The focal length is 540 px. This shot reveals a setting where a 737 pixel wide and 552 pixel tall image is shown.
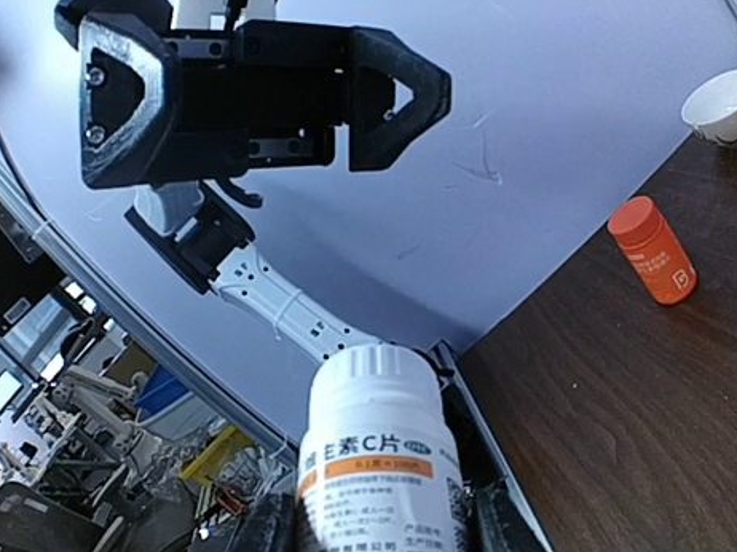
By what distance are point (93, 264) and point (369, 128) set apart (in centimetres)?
61.4

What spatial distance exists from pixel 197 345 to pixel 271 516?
27.83 inches

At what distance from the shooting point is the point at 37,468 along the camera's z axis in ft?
9.93

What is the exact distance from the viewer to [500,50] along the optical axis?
0.67 meters

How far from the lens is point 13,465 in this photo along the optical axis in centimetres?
287.2

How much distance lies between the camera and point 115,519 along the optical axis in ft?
6.06

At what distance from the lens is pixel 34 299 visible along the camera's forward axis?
0.76m

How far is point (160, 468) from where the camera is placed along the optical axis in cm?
97.6

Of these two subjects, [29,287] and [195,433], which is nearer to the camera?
[29,287]

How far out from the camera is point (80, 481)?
347.4 cm

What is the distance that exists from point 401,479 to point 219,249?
507 millimetres

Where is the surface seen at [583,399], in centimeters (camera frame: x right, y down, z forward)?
(21.2, 12.6, 50.4)

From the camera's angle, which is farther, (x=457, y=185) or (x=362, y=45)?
(x=457, y=185)

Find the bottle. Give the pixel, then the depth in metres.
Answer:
[383,488], 0.085 metres

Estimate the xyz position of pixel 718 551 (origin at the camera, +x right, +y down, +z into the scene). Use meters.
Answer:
(0.238, 0.197, 0.289)

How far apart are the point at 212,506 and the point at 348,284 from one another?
1.650ft

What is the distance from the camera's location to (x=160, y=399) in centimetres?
96.1

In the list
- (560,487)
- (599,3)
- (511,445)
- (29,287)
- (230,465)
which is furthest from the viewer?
(230,465)
